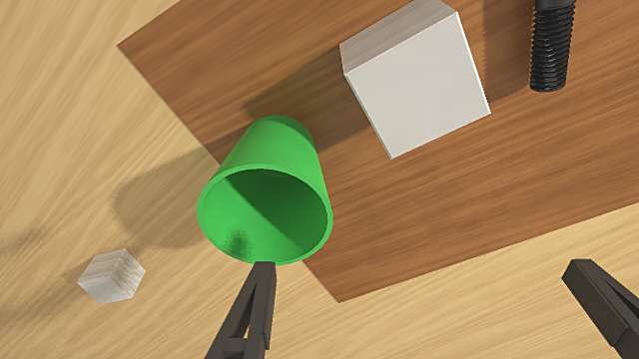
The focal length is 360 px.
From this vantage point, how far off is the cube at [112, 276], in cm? From the lens, the cube at [112, 276] is about 31.3 centimeters away.
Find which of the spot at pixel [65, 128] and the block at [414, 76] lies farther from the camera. In this photo, of the spot at pixel [65, 128] and the block at [414, 76], the more distant one is the spot at pixel [65, 128].
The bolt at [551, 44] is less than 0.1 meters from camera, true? No
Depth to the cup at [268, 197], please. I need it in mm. The cup at [268, 197] lies at roughly 265 millimeters from the camera.
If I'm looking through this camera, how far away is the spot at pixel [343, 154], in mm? From where the picture was taken, the spot at pixel [343, 154] is about 275 millimeters away.
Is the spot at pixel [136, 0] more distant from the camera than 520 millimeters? No
